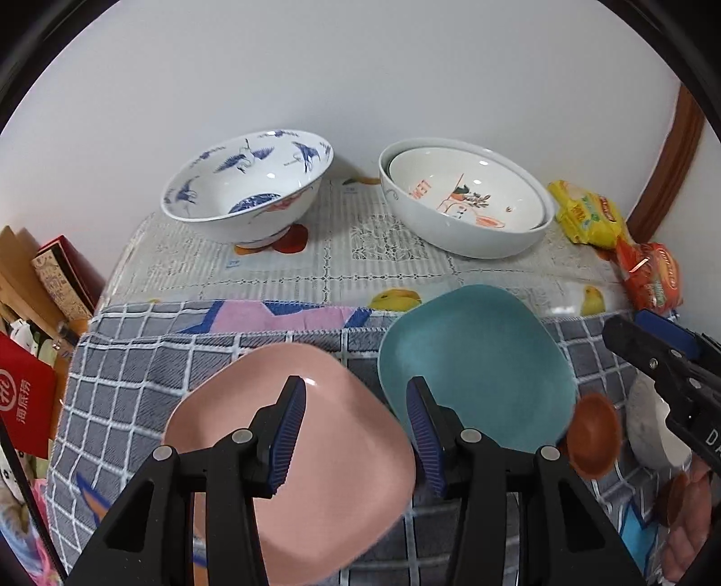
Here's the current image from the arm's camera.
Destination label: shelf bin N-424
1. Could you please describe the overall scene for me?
Several dishes and bowls are arranged on a table covered with patterned cloths, in front of a plain pale wall. Colourful packets sit towards the right, and a red item with white writing is at the left edge. Dark gripper fingers reach into the view from the bottom.
2. For this image, determine the depth of point 501,420. Report lengths in cm. No need to be exact.
18 centimeters
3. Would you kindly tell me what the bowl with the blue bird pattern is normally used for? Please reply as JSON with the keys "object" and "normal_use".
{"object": "bowl", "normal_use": "holding or serving food"}
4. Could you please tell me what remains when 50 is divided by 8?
When 50 is divided by 8, the remainder is 2.
5. How far is point 503,388 from where the picture was taken (cm)? No need to be exact.
19 centimeters
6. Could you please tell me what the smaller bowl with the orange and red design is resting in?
A larger white bowl.
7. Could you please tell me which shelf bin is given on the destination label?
The destination label gives shelf bin N-424.
